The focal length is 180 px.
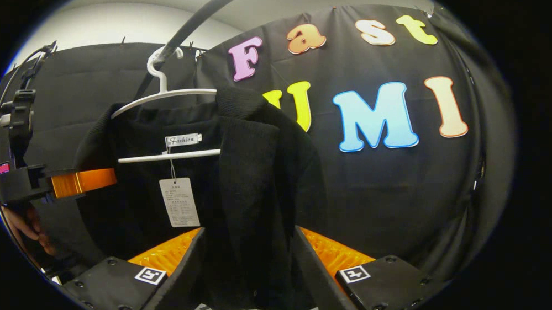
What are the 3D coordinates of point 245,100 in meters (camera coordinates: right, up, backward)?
(-0.035, 0.073, -0.198)

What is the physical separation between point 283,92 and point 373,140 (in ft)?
1.740

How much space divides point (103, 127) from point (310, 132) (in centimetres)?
75.8

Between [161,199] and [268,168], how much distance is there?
0.596 feet

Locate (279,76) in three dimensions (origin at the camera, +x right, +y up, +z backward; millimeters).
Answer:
(35, 494, -892)

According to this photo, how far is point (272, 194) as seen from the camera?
0.201 m

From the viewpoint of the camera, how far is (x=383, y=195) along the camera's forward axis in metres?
0.604

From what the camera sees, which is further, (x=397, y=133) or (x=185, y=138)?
(x=397, y=133)

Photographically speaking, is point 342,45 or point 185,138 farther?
point 342,45

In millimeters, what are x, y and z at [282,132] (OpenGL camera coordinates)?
(9, 31, -217)

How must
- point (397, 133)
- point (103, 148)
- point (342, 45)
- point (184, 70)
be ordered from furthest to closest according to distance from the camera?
point (184, 70), point (342, 45), point (397, 133), point (103, 148)

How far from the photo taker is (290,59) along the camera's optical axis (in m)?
0.854

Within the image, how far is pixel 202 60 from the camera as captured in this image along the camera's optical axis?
3.781 feet

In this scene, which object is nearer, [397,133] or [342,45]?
[397,133]

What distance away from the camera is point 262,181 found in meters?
0.188

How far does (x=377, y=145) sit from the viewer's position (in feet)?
2.055

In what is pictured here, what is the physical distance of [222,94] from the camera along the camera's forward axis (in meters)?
0.200

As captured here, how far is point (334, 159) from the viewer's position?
2.394ft

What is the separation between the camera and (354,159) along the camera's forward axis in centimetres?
68.0

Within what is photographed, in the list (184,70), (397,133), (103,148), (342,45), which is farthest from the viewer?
(184,70)

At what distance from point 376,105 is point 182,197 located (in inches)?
29.72

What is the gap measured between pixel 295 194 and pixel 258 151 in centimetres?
8.5

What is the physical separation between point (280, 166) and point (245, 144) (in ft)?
0.180
